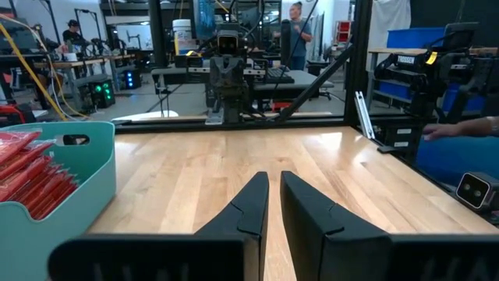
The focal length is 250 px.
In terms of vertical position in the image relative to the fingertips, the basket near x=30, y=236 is further down.
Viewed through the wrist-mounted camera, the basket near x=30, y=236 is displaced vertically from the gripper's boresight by 11.3 centimetres down.
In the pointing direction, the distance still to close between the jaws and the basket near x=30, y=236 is 9.9 centimetres.
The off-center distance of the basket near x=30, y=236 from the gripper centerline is 22.5 centimetres to the left.
